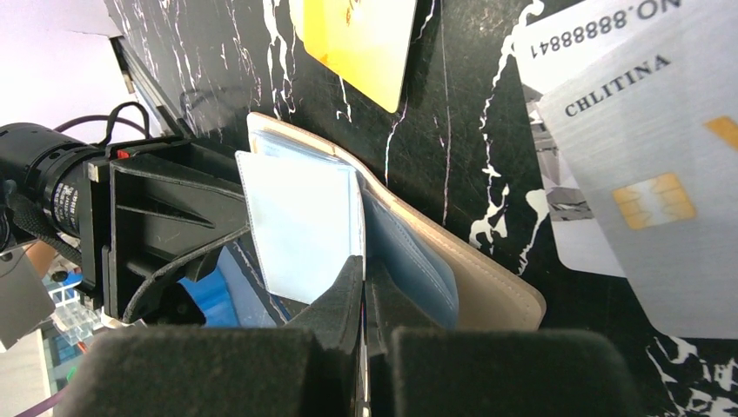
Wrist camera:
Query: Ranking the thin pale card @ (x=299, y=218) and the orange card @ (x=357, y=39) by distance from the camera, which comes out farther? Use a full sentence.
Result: Of the thin pale card @ (x=299, y=218) and the orange card @ (x=357, y=39), the one sitting further away is the thin pale card.
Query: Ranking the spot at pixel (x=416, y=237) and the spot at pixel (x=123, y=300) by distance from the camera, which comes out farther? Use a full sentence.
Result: Of the spot at pixel (x=416, y=237) and the spot at pixel (x=123, y=300), the one sitting further away is the spot at pixel (x=123, y=300).
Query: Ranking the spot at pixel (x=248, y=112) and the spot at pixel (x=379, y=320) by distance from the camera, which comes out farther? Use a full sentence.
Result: Of the spot at pixel (x=248, y=112) and the spot at pixel (x=379, y=320), the one sitting further away is the spot at pixel (x=248, y=112).
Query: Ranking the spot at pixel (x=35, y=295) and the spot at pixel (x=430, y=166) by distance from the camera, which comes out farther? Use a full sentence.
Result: Of the spot at pixel (x=35, y=295) and the spot at pixel (x=430, y=166), the one sitting further away is the spot at pixel (x=35, y=295).
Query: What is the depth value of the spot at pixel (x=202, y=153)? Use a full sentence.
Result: Looking through the camera, the spot at pixel (x=202, y=153) is about 23.3 cm away.
